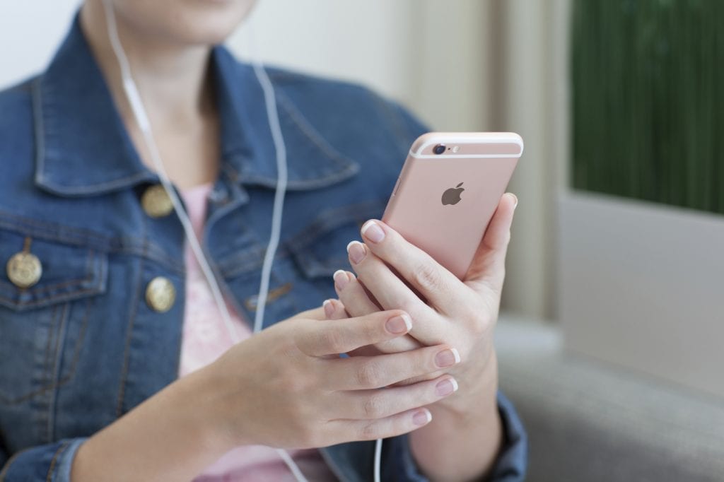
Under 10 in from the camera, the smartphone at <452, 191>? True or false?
False.

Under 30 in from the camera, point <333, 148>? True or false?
False.

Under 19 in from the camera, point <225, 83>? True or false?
False.

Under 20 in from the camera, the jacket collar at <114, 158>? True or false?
False.

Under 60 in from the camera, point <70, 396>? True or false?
True.

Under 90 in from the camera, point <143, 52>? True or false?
True.

